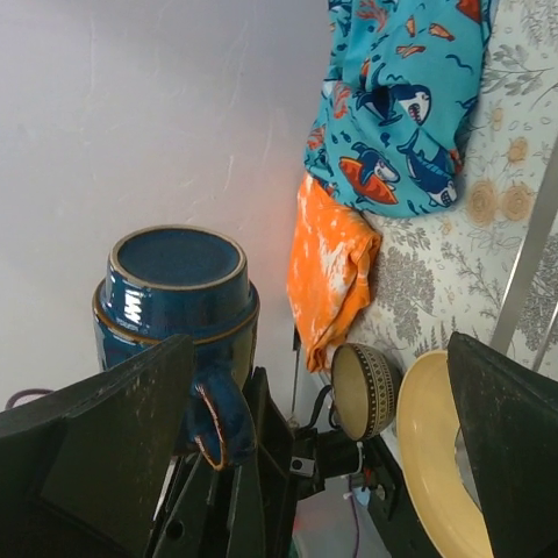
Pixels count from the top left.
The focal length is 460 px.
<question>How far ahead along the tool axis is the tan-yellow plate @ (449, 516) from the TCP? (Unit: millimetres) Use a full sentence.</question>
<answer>Moving straight along its axis, the tool tip reaches the level of the tan-yellow plate after 29 millimetres.</answer>
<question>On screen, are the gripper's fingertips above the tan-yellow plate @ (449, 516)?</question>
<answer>Yes.</answer>
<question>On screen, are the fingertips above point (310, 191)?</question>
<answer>No.</answer>
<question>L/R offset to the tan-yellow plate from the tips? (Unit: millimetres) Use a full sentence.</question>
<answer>The horizontal offset in the image from the tool tip to the tan-yellow plate is 121 millimetres to the right.</answer>
